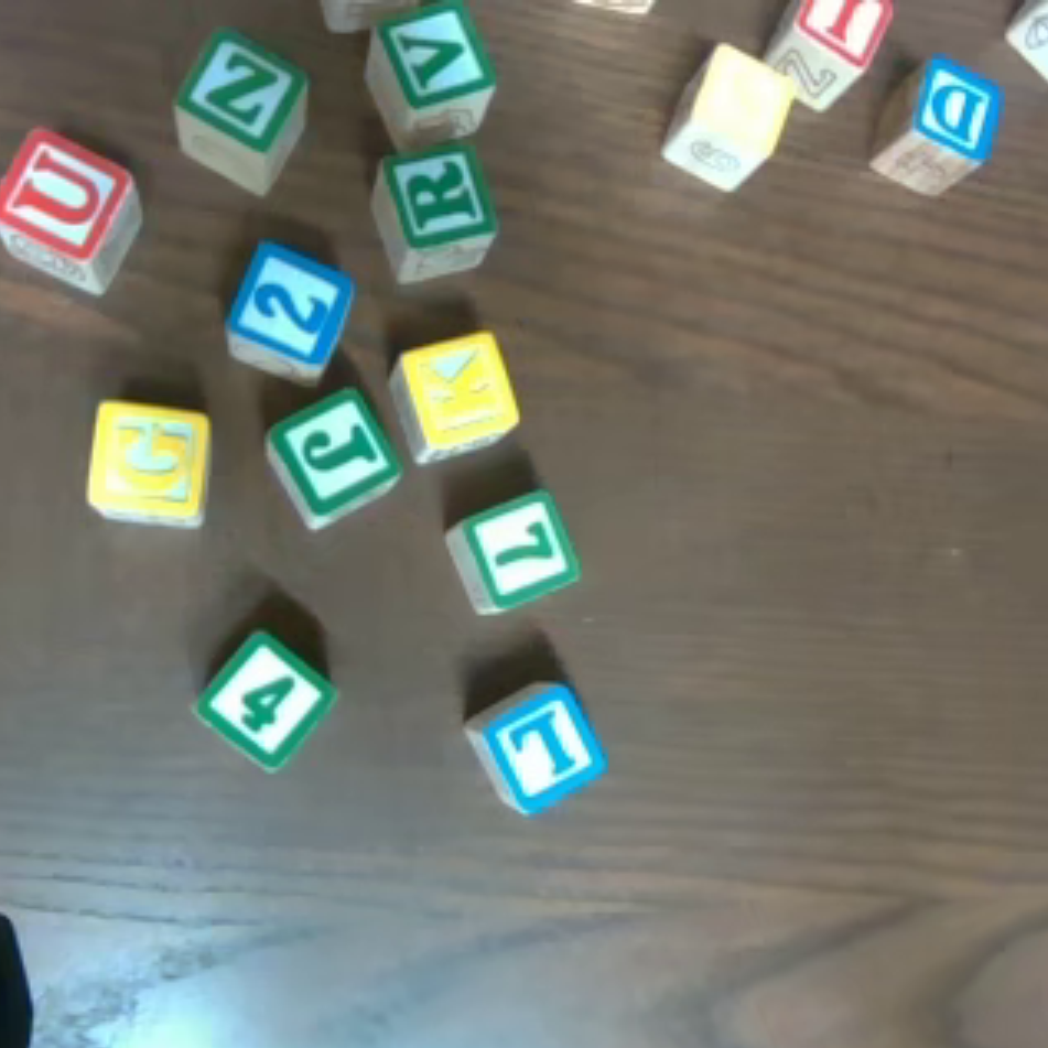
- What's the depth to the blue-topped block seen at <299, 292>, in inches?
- 12.4 inches.
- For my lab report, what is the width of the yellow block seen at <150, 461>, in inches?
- Just about 1.2 inches.
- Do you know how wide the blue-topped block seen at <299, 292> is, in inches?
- My estimate is 1.2 inches.
